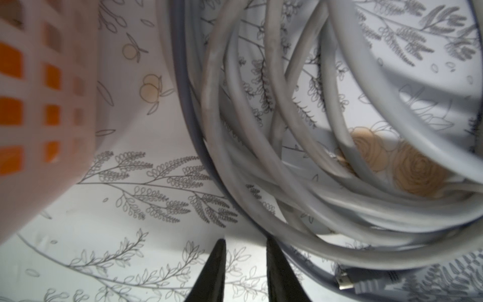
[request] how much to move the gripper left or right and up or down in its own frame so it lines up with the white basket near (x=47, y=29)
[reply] Left by 6.6 cm, up by 9.6 cm
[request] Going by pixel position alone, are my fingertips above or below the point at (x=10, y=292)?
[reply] Above
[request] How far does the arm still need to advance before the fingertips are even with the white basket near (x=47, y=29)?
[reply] 0.5 cm
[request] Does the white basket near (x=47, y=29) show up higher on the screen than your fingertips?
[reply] Yes
